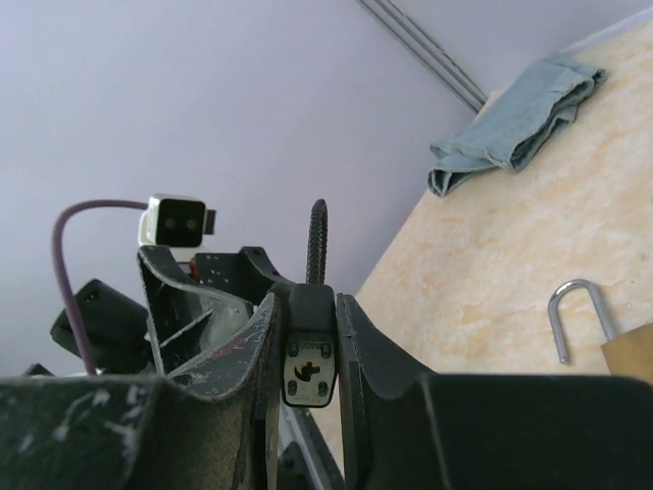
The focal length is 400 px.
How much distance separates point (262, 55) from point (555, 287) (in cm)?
64.5

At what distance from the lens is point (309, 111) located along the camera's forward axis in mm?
783

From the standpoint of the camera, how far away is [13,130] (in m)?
0.652

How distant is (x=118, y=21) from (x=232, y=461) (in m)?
0.828

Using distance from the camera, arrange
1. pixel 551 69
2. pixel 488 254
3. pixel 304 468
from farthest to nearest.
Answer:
1. pixel 551 69
2. pixel 304 468
3. pixel 488 254

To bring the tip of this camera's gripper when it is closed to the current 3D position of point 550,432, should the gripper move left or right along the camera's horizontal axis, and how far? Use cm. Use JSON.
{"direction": "right", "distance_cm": 2.2}

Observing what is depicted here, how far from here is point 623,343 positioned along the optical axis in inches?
10.97

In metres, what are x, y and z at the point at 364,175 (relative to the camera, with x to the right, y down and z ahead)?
(0.079, -0.150, 0.821)

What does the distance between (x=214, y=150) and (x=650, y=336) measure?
0.683 metres

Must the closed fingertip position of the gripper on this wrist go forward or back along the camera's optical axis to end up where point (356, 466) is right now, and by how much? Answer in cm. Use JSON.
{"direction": "back", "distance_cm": 7.1}

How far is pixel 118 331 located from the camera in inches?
12.78

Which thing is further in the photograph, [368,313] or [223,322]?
[368,313]

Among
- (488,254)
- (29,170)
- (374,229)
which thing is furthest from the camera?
(374,229)

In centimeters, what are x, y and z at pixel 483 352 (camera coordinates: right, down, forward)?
(16.0, 10.7, 40.7)

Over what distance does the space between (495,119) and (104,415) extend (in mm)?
691

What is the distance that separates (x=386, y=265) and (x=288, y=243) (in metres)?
0.198

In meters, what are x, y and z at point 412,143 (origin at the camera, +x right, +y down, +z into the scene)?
(0.182, -0.222, 0.844)

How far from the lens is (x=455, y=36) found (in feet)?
2.505

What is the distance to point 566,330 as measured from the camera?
0.342m

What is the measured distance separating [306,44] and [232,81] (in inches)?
6.46

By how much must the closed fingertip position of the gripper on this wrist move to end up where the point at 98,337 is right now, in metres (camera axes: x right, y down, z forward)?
(-0.180, 0.052, 0.171)

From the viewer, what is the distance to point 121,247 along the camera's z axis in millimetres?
706

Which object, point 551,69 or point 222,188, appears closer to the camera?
point 551,69

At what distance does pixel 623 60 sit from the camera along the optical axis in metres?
0.507

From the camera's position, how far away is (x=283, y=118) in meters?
0.771

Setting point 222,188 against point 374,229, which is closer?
point 222,188

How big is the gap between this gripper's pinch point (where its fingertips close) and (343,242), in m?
0.672
